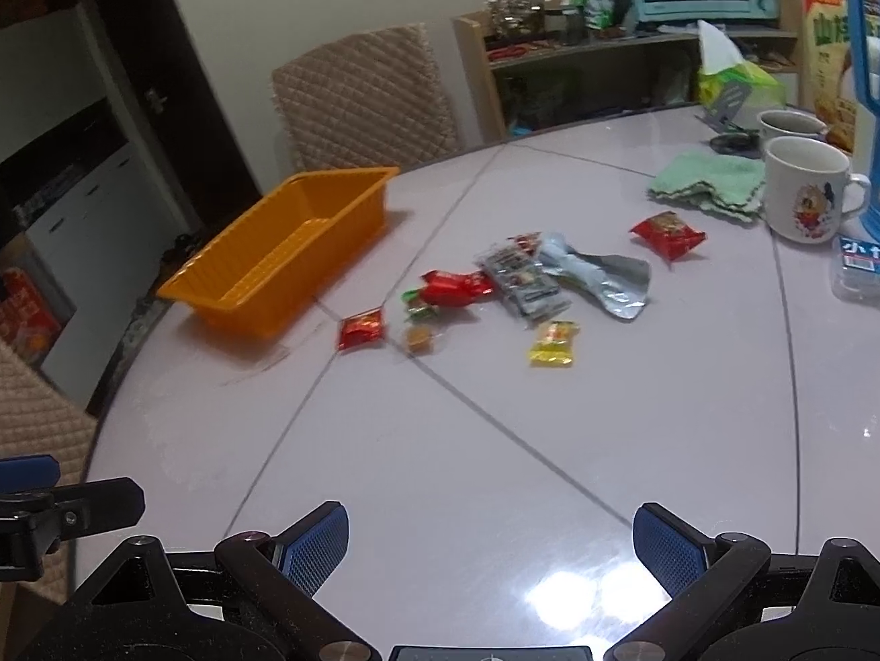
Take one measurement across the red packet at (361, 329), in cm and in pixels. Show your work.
Actual span ~ 4.5 cm
Edges: (337, 337), (384, 323)
Apparent span = sqrt((384 - 337)**2 + (337 - 323)**2) = 49 px
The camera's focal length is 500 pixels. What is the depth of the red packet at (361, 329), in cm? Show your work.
Distance from the camera = focal length * actual span / apparent span = 500 * 4.5 / 49 = 45.9 cm
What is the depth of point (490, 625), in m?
0.26
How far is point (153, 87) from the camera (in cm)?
214.8
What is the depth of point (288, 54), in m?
1.13
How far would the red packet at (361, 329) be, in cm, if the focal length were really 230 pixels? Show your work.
Distance from the camera = focal length * actual span / apparent span = 230 * 4.5 / 49 = 21.1 cm
